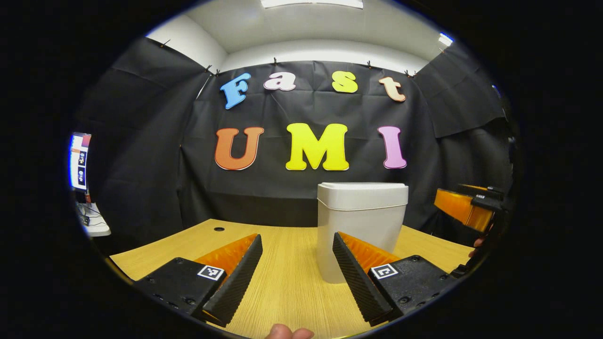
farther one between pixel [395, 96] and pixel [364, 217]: pixel [395, 96]
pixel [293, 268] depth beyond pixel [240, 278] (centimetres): 27.0
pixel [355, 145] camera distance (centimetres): 77.0
